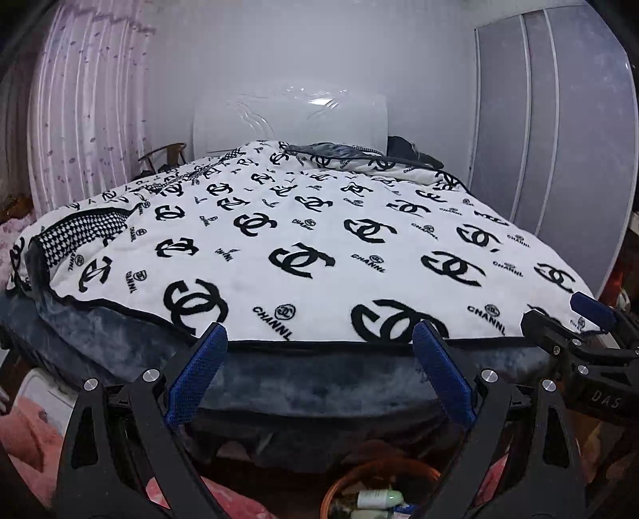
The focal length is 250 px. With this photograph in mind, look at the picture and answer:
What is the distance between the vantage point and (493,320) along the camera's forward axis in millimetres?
270

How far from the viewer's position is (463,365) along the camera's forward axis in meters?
0.075

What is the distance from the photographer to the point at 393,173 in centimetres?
93.7

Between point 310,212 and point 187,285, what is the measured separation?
349 millimetres

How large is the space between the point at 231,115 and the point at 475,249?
219.6 cm

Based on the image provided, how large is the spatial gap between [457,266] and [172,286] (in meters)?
0.468

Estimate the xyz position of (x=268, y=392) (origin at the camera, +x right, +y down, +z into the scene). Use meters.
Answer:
(-0.054, 0.136, 0.220)

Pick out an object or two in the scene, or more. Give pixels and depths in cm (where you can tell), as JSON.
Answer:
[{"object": "grey wardrobe", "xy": [559, 132]}, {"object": "orange basket", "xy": [380, 485]}, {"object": "grey bedspread", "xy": [320, 383], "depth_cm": 22.9}]

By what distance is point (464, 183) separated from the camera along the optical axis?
7.768 feet

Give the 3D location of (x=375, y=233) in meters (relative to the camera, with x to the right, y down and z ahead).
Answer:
(0.112, -0.054, 0.503)

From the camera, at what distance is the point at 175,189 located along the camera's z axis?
69.4 cm

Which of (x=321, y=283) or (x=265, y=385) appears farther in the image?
(x=321, y=283)

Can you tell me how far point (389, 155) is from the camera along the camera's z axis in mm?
1985

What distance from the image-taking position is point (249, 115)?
6.058 ft

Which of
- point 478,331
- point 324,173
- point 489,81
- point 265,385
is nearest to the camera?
point 265,385

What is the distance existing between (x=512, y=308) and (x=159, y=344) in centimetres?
49.8

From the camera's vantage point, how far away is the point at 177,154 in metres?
2.004

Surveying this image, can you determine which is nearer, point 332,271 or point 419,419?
point 419,419
